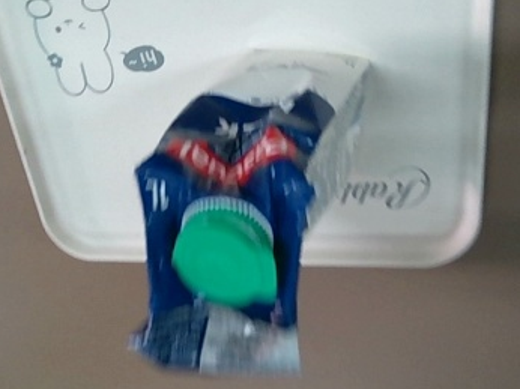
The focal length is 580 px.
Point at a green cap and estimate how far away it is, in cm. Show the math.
Position in the image: (223, 257)
Edge pixels: (224, 197), (224, 304)
Size in the image = 304 - 197 = 107 px
Physical size: about 3.5 cm
Depth = focal length * physical size / size in the image = 580 * 3.5 / 107 = 19.0 cm
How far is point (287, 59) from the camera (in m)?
0.33
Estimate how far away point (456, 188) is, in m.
0.35
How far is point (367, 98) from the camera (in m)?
0.34
